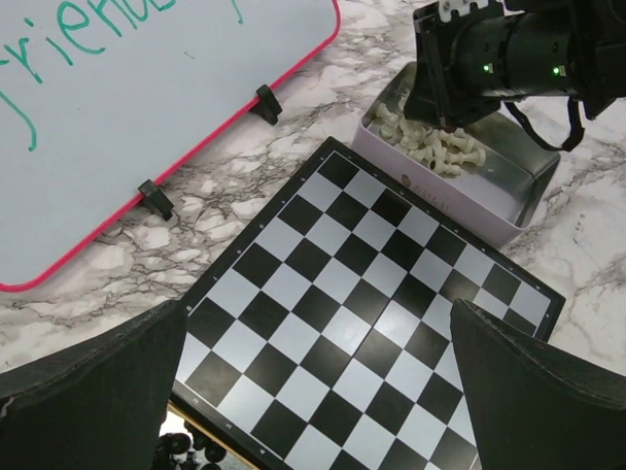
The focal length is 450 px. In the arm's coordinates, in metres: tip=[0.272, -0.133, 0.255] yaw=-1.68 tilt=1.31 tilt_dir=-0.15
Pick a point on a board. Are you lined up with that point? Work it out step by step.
Board: pixel (317, 381)
Spot straight below the gripper: (278, 397)
Offset right in the image ≈ 0.031 m
Offset up in the image ≈ 0.012 m
Image right, in the arm's axes = (cos(yaw), sin(yaw)) = (cos(-1.68), sin(-1.68)) = (-0.109, -0.994)
Image up, in the arm's axes = (-sin(yaw), cos(yaw)) = (0.994, -0.109)
Move = offset right × image right + offset up × image up = 0.031 × (-0.109, -0.994) + 0.012 × (0.994, -0.109) = (0.009, -0.032) m
Target = tip + move = (0.272, -0.133) + (0.009, -0.032) = (0.281, -0.165) m
Length of the move = √(0.009² + (-0.032)²) = 0.033 m
Lined up (within 0.02 m)? 0.033 ≥ 0.02, so no
